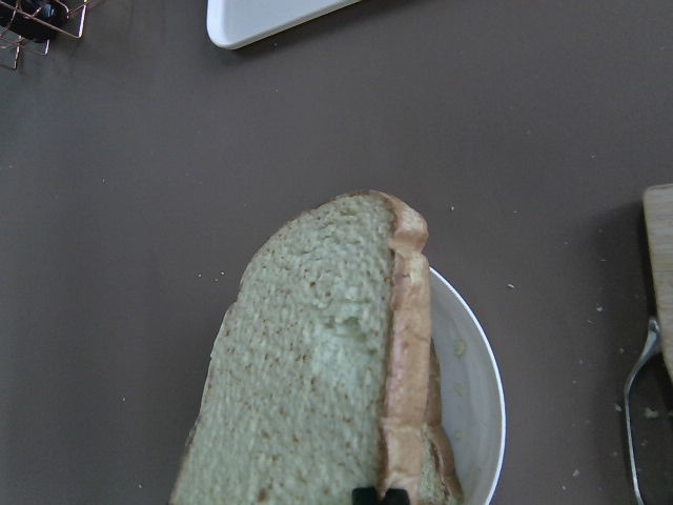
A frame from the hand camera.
The depth at the spot at (585, 265) is ten inches.
The nearer to the camera, of the spot at (33, 344) and the spot at (188, 410), is the spot at (188, 410).
The vector from the spot at (301, 128) to the spot at (188, 410) has a length of ten inches.
